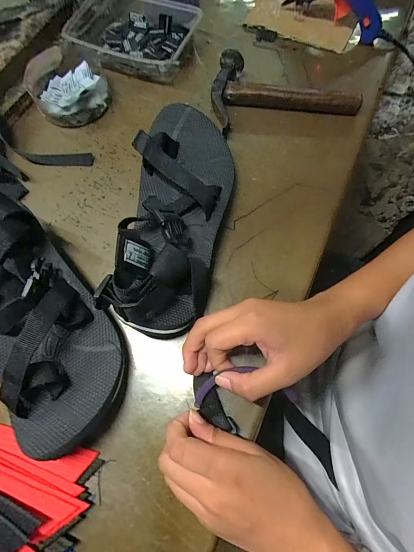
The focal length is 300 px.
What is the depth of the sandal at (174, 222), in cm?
30.5
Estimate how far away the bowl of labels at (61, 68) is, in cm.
39.1
